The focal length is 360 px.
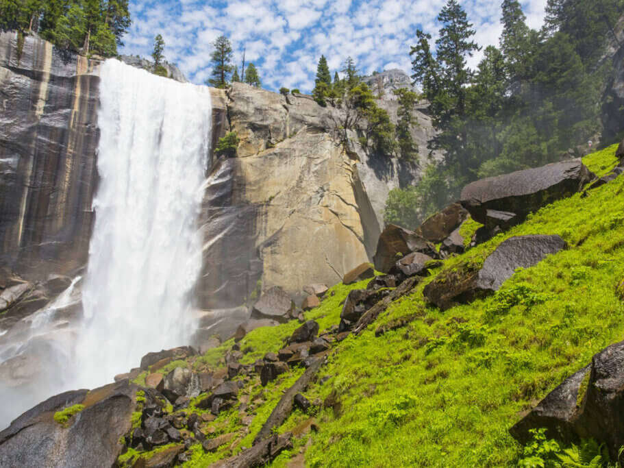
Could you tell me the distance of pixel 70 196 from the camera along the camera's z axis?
31.0 meters

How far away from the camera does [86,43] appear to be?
3973 cm

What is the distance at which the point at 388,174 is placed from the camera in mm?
42014

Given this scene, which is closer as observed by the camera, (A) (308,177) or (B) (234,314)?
(B) (234,314)

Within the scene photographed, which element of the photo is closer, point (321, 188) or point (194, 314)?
point (194, 314)

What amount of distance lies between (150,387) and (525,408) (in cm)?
1604

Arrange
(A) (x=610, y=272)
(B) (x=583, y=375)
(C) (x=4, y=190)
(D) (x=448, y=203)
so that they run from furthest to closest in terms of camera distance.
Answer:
(D) (x=448, y=203), (C) (x=4, y=190), (A) (x=610, y=272), (B) (x=583, y=375)

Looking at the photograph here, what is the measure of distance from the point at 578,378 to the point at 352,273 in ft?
73.4

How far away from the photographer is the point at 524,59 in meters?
35.8

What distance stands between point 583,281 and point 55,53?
4090cm

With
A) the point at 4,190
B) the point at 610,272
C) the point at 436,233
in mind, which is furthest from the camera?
the point at 4,190

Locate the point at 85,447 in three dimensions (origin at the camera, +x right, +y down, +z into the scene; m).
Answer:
(-7.15, 6.76, 11.78)

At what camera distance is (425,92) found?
40384 millimetres

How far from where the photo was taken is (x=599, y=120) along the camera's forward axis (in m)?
34.4

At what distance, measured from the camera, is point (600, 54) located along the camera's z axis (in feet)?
125

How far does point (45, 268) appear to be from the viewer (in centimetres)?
2932

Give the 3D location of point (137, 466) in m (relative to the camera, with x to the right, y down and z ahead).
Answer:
(-4.97, 6.63, 10.56)

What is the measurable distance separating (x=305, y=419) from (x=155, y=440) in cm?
596

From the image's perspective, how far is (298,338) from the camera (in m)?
16.0

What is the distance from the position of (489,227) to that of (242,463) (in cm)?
1257

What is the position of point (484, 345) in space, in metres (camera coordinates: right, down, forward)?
(3.50, 2.24, 7.25)

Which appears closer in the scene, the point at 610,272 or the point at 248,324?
the point at 610,272

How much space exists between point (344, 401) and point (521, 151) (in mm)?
28840
